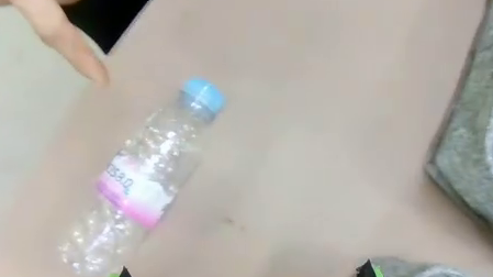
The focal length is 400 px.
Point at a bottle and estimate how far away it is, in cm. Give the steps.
Position in the image: (142, 185)
Opposite edges: (78, 271), (211, 85)
Size in the image = sqrt((211 - 78)^2 + (271 - 85)^2) = 229 px
Real size: about 17.0 cm
Depth = focal length * real size / size in the image = 400 * 17.0 / 229 = 29.7 cm
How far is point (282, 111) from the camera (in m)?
0.325
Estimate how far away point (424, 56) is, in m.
0.326
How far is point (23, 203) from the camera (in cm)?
32.4
